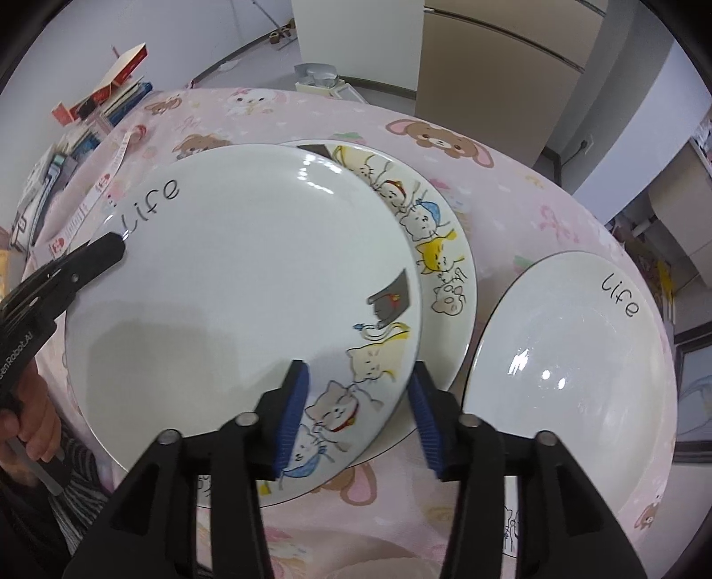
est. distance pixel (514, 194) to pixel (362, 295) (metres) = 0.161
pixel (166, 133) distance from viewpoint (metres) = 0.239
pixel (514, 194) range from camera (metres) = 0.186
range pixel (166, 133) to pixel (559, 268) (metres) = 0.425
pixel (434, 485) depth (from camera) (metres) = 0.125
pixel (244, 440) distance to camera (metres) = 0.064
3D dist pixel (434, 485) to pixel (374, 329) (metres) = 0.099
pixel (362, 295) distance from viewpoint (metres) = 0.136
